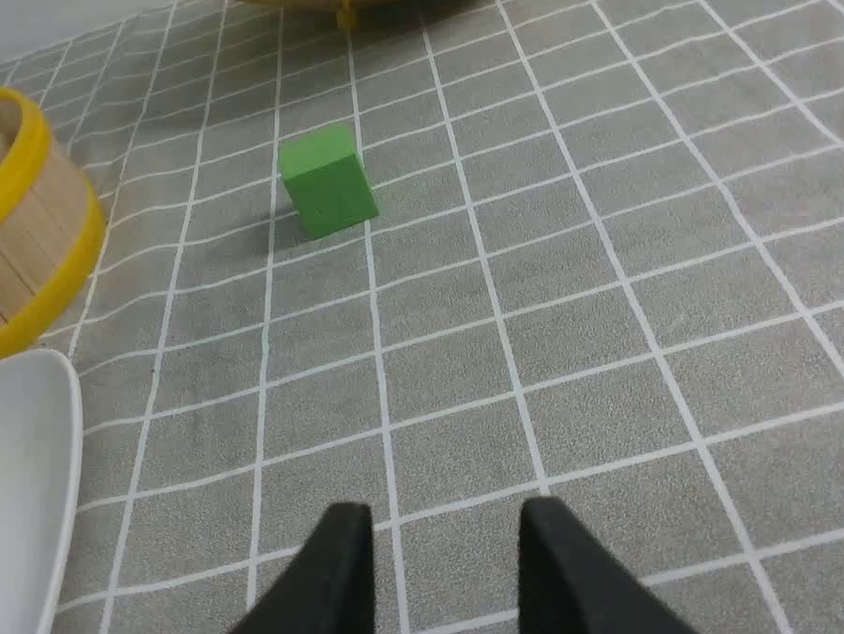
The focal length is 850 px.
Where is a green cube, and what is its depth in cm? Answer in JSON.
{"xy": [325, 179], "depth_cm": 37.6}
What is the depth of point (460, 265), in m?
0.346
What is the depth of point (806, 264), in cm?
28.9
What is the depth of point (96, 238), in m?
0.442
